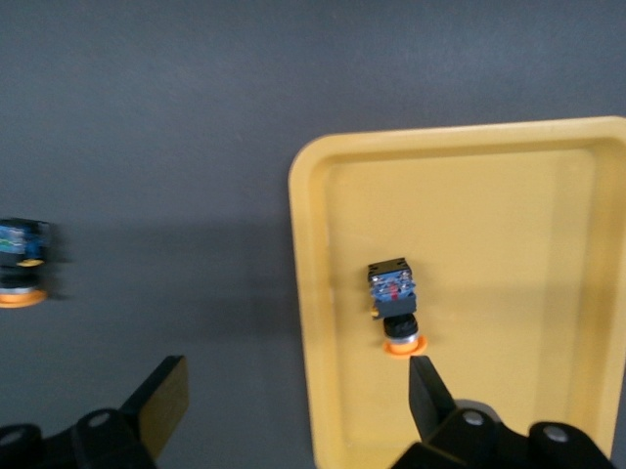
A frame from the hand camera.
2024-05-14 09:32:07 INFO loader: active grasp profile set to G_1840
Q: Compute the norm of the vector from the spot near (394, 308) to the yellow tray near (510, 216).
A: approximately 12.3 cm
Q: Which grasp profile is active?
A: G_1840
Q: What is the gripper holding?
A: The gripper isn't holding anything.
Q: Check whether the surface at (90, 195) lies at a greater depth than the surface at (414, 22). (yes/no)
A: yes
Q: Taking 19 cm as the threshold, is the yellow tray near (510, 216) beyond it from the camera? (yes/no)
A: yes
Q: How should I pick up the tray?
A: Grip it by the rim and keep it level.
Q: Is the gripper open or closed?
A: The gripper is open.
